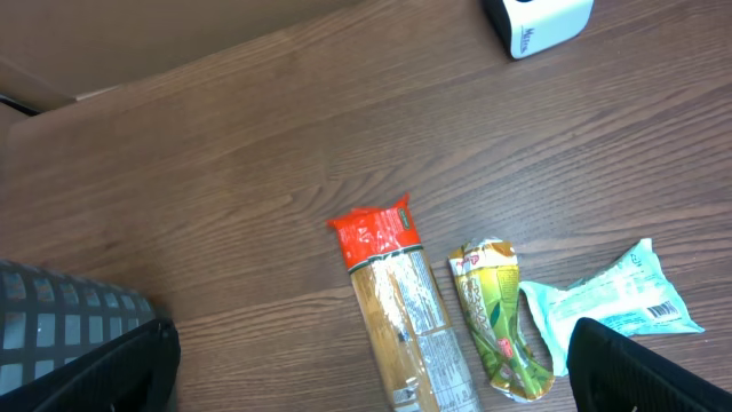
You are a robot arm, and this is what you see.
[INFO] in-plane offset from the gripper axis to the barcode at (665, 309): 25.6 cm right, 14.6 cm down
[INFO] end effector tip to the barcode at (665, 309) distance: 34.3 cm
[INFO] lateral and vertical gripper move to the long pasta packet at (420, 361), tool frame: 4.8 cm right, 20.0 cm down
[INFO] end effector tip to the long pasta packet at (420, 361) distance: 26.7 cm
